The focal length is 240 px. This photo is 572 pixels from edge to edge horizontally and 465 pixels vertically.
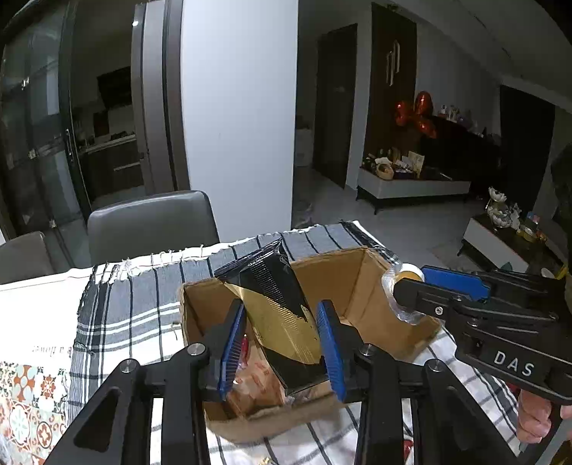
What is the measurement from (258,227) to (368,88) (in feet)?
6.039

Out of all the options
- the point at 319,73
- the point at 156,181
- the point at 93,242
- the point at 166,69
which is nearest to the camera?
the point at 93,242

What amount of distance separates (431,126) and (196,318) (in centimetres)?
273.7

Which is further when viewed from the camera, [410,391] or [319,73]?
[319,73]

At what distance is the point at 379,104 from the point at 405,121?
1.117 feet

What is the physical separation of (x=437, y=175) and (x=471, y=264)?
132.8cm

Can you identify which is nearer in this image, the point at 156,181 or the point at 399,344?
the point at 399,344

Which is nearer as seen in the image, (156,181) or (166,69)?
(166,69)

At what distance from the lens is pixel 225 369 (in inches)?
2.70

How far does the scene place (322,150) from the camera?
317.0 centimetres

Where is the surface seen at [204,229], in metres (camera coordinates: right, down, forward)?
(-0.205, -0.009, 0.571)

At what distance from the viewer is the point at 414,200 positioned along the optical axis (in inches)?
104.71

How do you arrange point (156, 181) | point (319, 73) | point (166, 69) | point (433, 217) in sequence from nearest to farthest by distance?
point (166, 69) → point (156, 181) → point (433, 217) → point (319, 73)

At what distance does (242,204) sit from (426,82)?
2621 millimetres

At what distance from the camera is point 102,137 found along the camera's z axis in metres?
2.480

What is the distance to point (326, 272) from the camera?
28.6 centimetres

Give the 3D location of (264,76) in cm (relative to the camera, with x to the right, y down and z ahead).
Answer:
(-10.6, -80.5, 101.2)

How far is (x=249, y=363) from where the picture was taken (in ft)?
0.855

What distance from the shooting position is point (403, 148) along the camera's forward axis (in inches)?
92.23

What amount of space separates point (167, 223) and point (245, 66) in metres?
0.915

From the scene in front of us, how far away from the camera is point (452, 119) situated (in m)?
2.283

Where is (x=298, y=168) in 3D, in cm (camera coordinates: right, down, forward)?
(18.3, -97.5, 346.5)

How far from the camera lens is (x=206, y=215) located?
0.571 metres
